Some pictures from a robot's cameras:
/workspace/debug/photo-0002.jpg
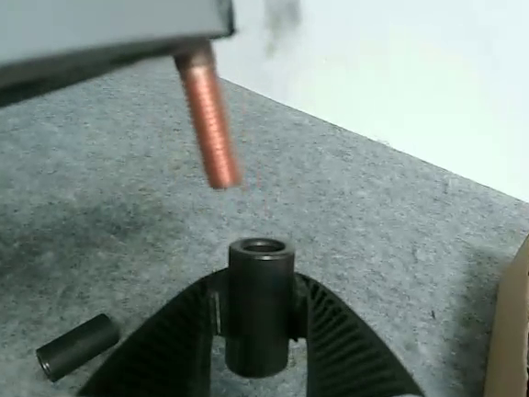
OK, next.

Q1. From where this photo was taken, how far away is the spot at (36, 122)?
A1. 15.9 inches

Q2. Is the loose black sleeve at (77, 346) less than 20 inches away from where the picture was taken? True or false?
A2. True

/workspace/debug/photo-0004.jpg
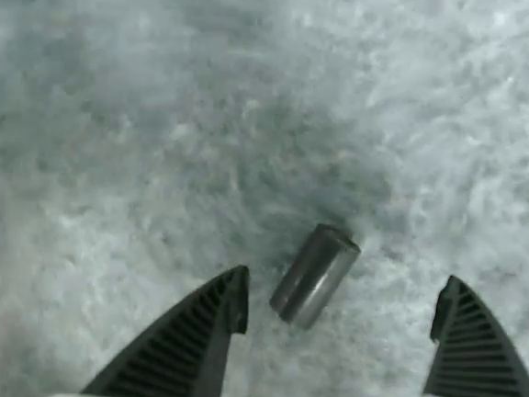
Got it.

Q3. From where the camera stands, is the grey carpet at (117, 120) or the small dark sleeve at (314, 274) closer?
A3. The small dark sleeve

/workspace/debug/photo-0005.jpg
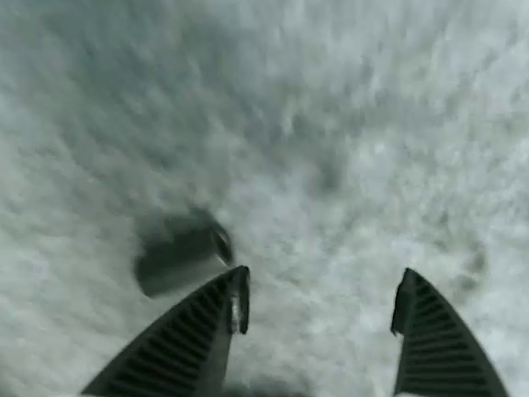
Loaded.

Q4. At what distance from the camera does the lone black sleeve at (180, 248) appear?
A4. 6.7 inches

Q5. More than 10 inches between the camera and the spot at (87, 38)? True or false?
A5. False

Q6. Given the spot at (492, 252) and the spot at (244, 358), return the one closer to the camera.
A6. The spot at (492, 252)

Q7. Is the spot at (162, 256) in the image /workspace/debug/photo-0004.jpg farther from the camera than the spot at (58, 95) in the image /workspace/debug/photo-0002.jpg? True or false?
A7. False

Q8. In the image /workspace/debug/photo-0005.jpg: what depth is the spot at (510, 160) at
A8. 5.8 inches

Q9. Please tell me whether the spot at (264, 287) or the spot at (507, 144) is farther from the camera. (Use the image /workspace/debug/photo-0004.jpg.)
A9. The spot at (264, 287)

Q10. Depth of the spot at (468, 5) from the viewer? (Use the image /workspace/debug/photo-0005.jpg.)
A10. 5.5 inches

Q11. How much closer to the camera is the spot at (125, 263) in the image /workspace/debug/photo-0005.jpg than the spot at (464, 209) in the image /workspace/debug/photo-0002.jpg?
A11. 8.0 inches

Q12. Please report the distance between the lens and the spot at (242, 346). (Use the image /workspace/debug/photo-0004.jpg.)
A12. 6.5 inches

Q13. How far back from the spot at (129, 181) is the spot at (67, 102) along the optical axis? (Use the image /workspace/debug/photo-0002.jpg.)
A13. 4.0 inches

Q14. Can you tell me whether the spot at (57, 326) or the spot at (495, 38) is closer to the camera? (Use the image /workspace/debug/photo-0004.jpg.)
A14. The spot at (495, 38)

